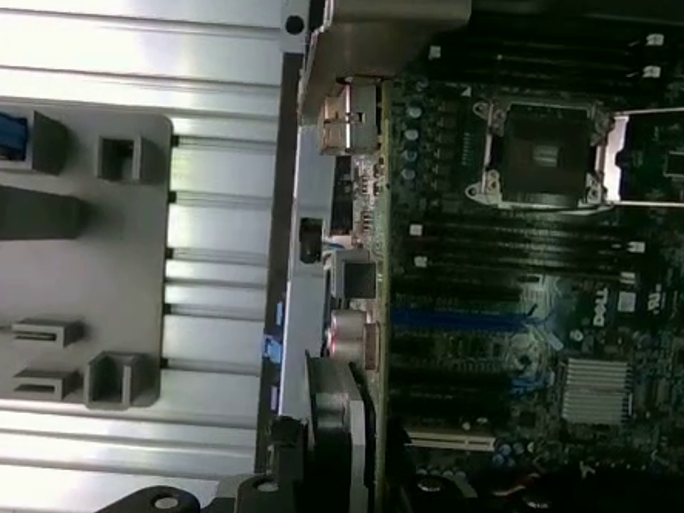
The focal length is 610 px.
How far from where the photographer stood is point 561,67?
0.41 metres

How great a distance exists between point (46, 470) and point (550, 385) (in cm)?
36.6

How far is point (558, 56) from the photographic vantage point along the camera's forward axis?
41.4 cm

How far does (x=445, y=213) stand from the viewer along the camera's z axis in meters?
0.41

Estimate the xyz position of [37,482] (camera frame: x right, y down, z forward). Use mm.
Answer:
(-223, 166, 427)

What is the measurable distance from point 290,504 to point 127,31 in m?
0.40

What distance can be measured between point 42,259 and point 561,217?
1.182 ft

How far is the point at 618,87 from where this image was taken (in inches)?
16.41

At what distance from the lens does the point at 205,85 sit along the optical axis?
421mm

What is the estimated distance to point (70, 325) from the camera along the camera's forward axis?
1.329 feet

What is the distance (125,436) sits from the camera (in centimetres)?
43.1

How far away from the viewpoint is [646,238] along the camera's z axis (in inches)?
16.78

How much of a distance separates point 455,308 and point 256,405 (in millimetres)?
157

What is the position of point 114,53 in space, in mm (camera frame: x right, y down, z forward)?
(-159, -143, 415)

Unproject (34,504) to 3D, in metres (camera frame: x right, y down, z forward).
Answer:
(-0.226, 0.182, 0.427)

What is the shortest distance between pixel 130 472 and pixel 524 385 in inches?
11.36

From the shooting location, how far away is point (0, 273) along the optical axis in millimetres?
412

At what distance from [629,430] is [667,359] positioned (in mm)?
56
